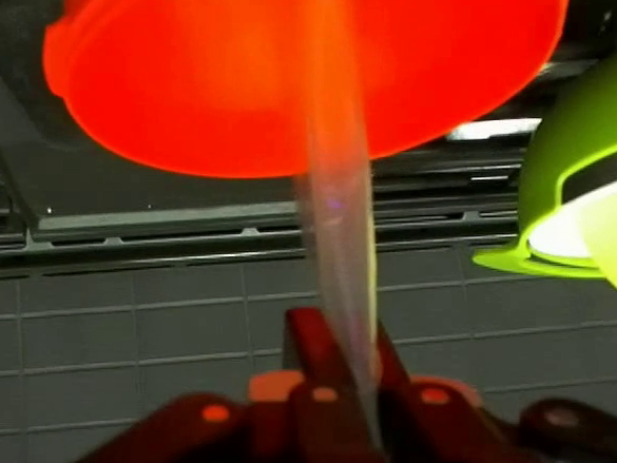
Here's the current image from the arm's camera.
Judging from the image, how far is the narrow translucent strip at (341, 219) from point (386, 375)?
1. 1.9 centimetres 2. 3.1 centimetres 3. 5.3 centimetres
2
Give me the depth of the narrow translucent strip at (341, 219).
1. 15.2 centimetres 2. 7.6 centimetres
1
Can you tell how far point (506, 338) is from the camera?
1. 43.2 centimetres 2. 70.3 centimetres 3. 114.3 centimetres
2
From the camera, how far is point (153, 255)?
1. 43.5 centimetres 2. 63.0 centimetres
2
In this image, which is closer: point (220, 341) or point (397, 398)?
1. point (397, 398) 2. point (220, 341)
1
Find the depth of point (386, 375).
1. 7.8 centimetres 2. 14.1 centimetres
2
